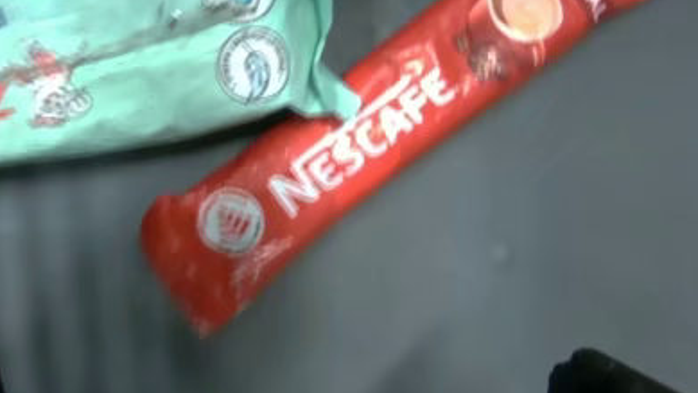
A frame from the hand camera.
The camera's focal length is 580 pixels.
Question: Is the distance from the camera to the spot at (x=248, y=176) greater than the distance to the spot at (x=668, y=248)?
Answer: Nope

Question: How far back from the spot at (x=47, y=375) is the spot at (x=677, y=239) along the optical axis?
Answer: Approximately 1.1 inches

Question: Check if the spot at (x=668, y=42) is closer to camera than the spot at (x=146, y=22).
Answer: Nope

